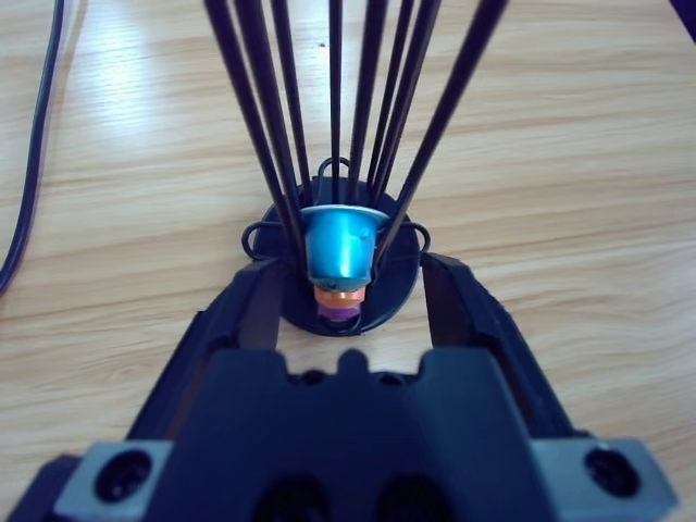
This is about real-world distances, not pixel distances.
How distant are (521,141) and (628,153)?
0.093m

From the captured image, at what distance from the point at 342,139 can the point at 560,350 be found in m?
0.214

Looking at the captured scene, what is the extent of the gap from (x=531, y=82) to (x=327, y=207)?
270 millimetres

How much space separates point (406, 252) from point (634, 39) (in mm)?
326

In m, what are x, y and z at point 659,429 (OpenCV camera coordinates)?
(0.202, 0.102, 0.208)

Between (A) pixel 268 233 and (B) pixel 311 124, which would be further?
(B) pixel 311 124

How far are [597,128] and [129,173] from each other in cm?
36.4

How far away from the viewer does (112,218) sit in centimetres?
21.5

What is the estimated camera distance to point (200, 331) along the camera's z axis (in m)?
0.078

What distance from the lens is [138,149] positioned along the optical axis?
0.229 metres

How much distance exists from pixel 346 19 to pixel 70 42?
22.6cm

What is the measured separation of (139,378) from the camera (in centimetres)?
19.2

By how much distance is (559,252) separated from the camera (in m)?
0.235

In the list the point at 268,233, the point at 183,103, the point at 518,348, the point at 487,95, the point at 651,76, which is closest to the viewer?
the point at 518,348

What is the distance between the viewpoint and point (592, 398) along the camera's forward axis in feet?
0.689

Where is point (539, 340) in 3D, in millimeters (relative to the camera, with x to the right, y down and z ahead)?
(123, 44, 217)

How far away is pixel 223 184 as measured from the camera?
22.7 cm

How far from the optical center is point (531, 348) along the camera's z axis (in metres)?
0.215

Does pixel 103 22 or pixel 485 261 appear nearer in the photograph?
pixel 485 261

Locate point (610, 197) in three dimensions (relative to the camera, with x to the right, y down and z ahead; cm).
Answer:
(19.8, -6.1, 24.9)

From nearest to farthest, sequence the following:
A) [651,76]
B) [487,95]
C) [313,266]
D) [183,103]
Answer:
1. [313,266]
2. [183,103]
3. [487,95]
4. [651,76]

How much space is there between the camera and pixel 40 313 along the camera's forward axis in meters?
0.196
